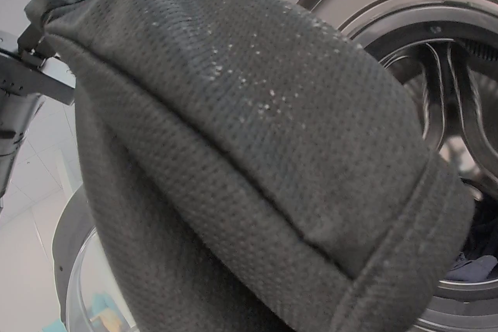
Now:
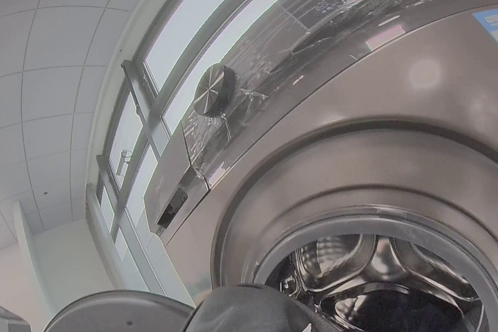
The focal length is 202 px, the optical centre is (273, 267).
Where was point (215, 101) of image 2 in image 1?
out of view
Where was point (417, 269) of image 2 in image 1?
[491, 169]
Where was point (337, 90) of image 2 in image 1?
out of view
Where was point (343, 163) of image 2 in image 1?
out of view
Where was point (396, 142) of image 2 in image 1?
out of view
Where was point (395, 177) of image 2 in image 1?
out of view
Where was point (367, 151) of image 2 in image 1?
out of view
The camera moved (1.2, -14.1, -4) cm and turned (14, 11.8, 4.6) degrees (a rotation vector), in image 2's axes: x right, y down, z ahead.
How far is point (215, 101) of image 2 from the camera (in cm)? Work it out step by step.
In image 1: out of view, so can't triangulate
Depth by eye ~ 16.0 cm
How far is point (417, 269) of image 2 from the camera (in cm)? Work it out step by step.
In image 1: (491, 169)
Lens distortion: too large to triangulate
Depth by eye ~ 38.3 cm
